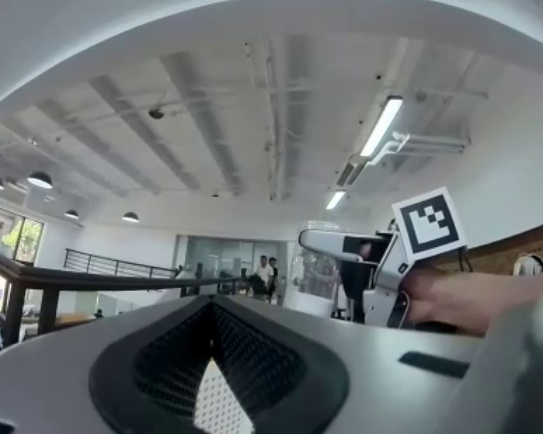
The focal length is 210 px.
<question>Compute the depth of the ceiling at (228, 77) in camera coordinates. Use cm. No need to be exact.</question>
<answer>247 centimetres</answer>
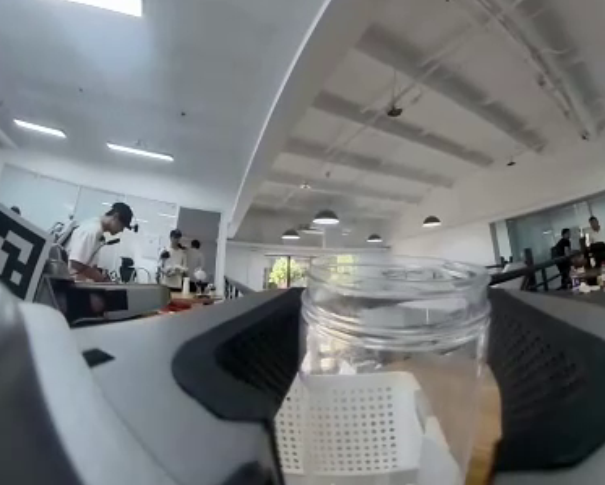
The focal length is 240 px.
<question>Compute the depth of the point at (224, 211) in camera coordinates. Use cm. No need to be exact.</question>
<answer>556 centimetres</answer>
